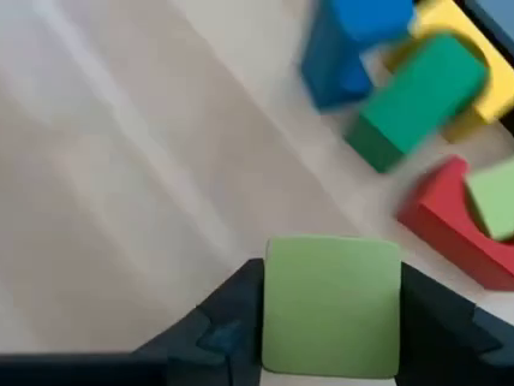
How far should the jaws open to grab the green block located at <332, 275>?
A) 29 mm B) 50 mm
A) 29 mm
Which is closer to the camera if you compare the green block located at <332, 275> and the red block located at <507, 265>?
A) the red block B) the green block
B) the green block
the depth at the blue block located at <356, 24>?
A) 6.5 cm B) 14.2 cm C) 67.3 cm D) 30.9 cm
B) 14.2 cm
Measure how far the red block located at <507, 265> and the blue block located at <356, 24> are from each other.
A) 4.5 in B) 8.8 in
A) 4.5 in
